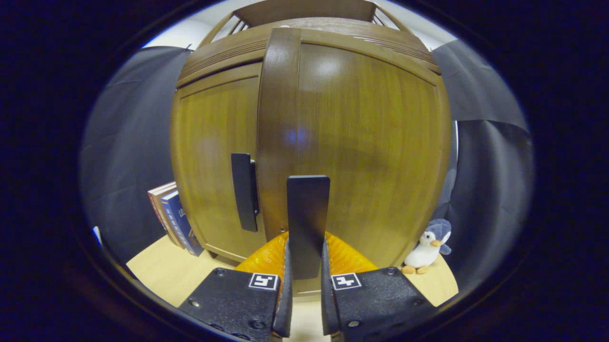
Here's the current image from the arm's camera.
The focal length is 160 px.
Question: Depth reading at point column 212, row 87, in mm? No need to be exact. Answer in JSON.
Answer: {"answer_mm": 191}

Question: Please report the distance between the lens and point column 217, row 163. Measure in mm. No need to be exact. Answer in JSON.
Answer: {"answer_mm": 235}

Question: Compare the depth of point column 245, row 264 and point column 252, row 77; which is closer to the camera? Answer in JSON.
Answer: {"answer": "point column 245, row 264"}

